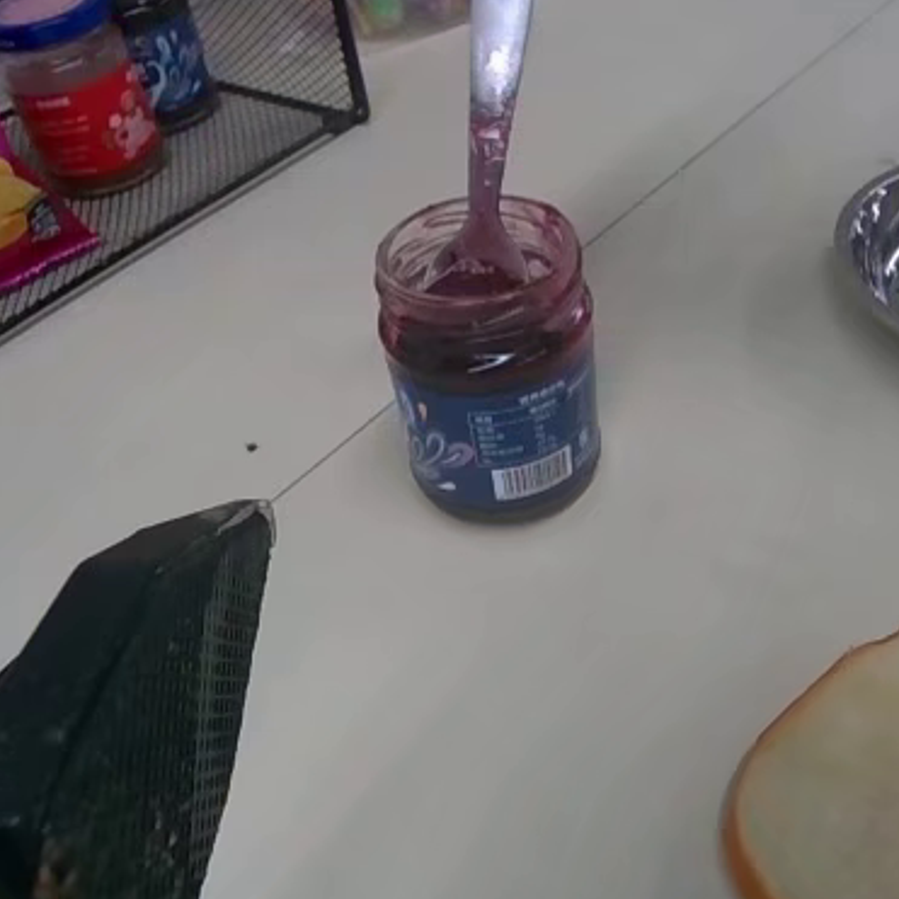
[request] where is the jam relative to the camera? answer as x, y, z in centimetres, using x right, y down, z forward.
[reply] (-0.9, -2.4, 23.3)
[request] With axes x right, y down, z forward, give the vector in centimetres that goes from the camera to the bread slice.
[reply] (7.0, 7.9, 18.9)
